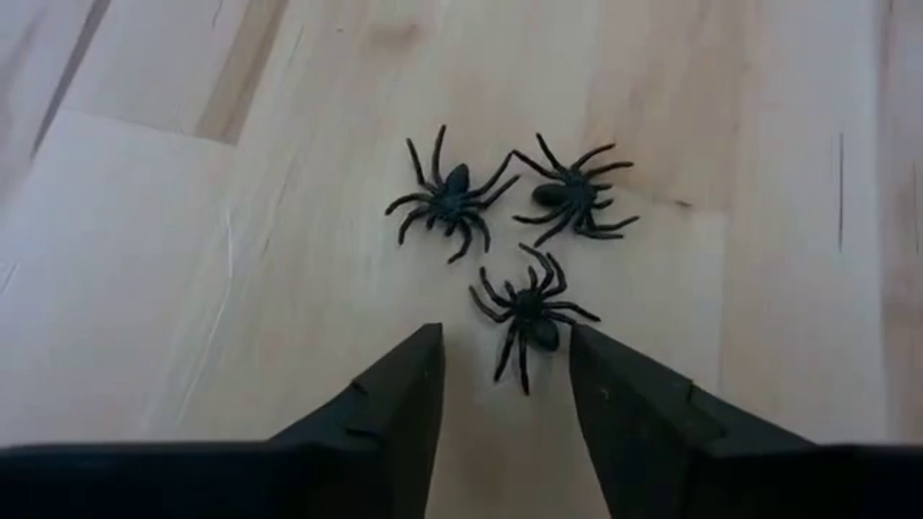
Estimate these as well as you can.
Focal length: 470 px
What is the forward (approach-axis) distance from the jaw tips to the black spider trinket at (568, 195)? [centimetres]
=> 2.6 cm
What planar nudge makes the fingers point straight at the black spider trinket at (568, 195)? [centimetres]
=> right: 1.7 cm and up: 3.0 cm
